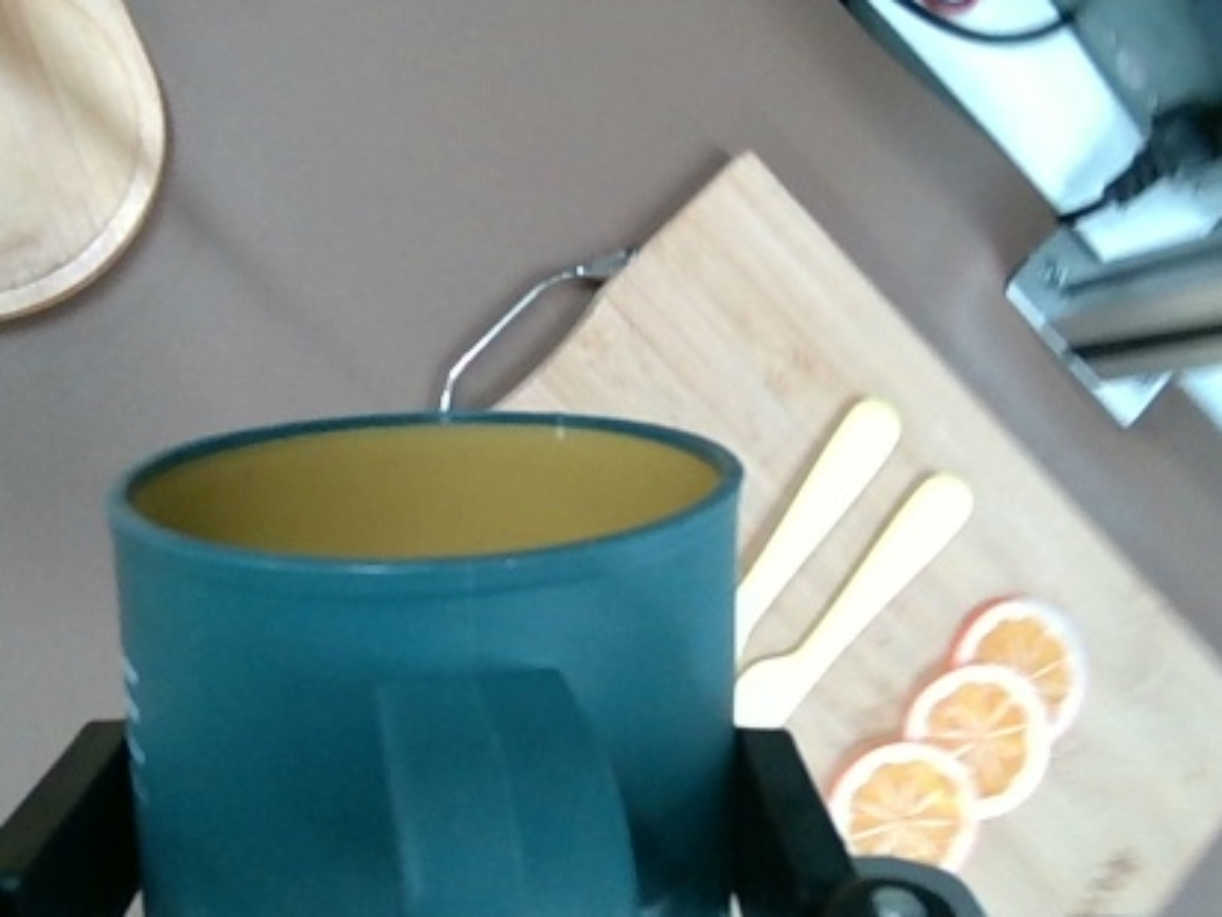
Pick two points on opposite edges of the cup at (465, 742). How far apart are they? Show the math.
Real span ≈ 6.8 cm
Endpoints: (128, 742), (732, 742)
Apparent span = 732 - 128 = 604 px
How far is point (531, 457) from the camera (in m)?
0.17
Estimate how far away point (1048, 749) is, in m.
0.44
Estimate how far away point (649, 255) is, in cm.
43.3
